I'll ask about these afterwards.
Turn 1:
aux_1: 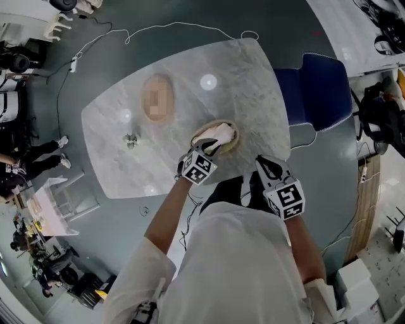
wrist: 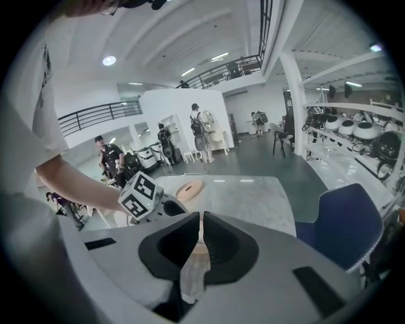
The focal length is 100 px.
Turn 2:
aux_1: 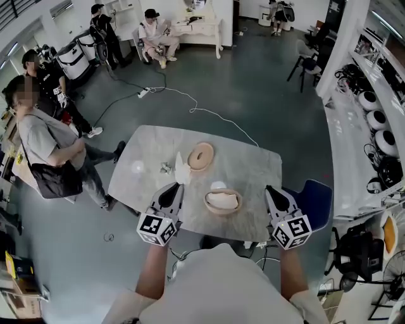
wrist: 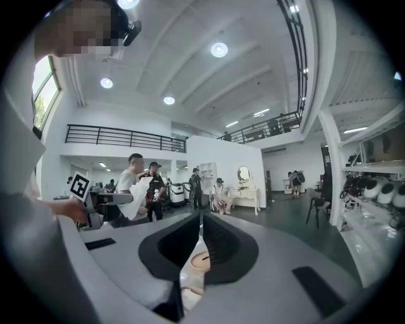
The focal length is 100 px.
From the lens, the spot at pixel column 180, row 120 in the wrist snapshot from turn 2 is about 19.6 feet away.
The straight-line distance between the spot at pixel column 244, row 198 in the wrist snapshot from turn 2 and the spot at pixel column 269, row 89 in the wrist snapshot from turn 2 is 21.5 feet.
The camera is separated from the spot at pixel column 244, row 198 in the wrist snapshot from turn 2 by 10.5 feet.
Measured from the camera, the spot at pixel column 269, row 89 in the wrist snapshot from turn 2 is 14.2 feet away.
